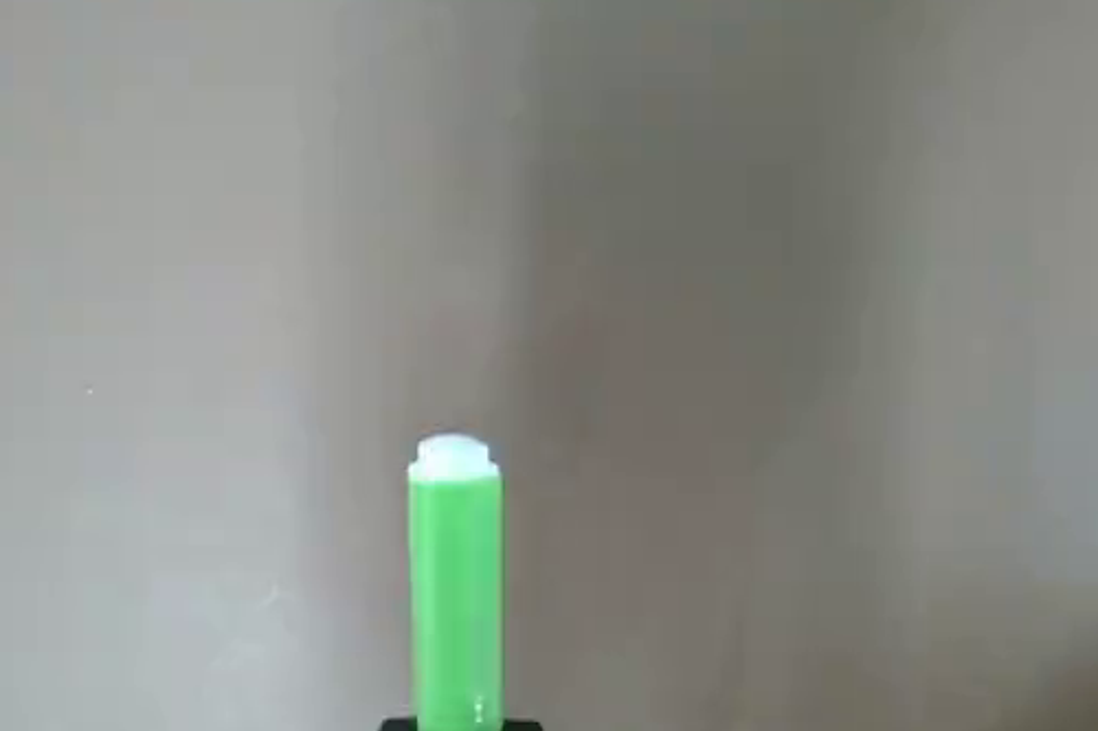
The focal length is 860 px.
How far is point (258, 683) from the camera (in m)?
0.342
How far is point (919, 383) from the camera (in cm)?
35.5
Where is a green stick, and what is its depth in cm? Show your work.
Location: (455, 606)
Opposite edges: (416, 718), (501, 718)
Size in pixels = 501 - 416 = 85 px
Physical size: about 1.5 cm
Depth = focal length * physical size / size in pixels = 860 * 1.5 / 85 = 15.2 cm
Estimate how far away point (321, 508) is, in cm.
33.7
